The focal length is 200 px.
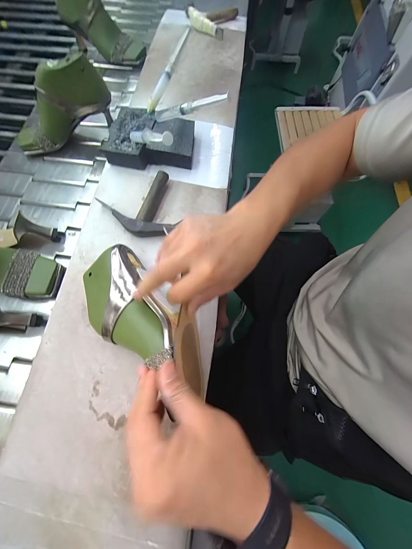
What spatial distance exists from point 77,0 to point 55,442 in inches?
37.70

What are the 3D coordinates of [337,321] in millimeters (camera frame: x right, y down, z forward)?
(189, 67, 289)

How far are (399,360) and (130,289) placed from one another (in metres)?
0.312

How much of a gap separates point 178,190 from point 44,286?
29.6 cm

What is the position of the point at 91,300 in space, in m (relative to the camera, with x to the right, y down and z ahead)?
(-0.166, 0.037, 0.291)

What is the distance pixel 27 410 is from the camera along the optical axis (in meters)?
0.266

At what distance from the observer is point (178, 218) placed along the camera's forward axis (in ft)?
1.196

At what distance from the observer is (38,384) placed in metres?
0.275

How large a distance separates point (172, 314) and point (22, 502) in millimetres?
273

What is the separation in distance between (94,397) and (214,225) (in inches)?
10.87

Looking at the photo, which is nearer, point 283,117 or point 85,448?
point 85,448

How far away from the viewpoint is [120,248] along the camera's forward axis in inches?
11.38

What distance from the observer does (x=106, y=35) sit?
564 millimetres

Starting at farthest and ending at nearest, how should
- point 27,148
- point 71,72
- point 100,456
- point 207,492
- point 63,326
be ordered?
point 27,148
point 71,72
point 63,326
point 100,456
point 207,492

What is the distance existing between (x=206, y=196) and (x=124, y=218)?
15.7 cm

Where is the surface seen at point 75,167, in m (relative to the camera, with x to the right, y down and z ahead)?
(-0.309, -0.253, 0.476)

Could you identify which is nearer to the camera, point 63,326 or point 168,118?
point 63,326

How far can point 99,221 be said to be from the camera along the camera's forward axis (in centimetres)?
35.9

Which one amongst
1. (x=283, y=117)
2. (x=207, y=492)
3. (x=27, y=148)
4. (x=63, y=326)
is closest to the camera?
(x=207, y=492)

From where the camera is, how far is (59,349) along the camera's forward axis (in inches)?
11.41

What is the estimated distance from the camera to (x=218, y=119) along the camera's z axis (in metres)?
0.450

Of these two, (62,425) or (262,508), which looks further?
(62,425)

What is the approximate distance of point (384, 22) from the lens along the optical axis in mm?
1045
